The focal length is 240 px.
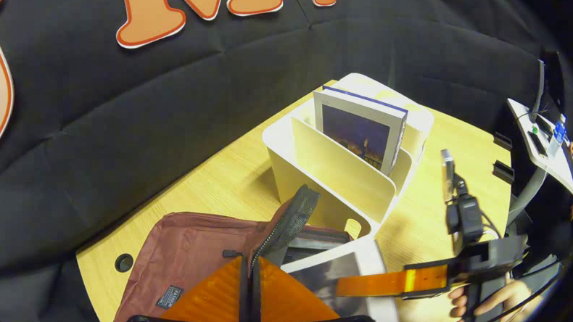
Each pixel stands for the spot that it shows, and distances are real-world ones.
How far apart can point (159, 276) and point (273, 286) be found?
12.17 inches

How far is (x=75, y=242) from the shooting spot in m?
0.353

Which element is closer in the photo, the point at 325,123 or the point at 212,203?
the point at 325,123

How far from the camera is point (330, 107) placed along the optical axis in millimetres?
386

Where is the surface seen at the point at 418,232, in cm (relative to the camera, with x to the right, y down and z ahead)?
(27.9, 15.8, 40.2)

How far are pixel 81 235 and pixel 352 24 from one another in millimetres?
1174

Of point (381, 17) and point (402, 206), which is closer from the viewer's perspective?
point (402, 206)

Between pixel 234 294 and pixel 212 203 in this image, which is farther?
pixel 212 203

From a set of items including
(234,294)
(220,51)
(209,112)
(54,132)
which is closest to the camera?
(234,294)

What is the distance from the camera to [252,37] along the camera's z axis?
0.457 meters

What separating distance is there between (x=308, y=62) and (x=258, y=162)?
400 mm

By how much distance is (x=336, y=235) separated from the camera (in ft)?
1.184

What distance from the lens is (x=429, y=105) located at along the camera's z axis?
1.158 metres

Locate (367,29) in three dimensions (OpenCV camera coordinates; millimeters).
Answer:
(394, -656, 836)

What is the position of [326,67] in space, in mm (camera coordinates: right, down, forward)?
(159, -383, 772)

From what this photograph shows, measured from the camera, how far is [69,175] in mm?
275

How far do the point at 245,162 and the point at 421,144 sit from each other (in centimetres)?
45.0

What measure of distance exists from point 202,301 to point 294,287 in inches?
1.81

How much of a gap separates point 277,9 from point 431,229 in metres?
0.660

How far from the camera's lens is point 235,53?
0.448 metres

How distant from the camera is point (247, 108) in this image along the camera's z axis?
23.36 inches

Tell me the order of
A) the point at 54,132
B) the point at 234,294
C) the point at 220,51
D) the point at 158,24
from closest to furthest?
the point at 234,294 < the point at 54,132 < the point at 158,24 < the point at 220,51

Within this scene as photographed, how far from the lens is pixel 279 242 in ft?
0.532
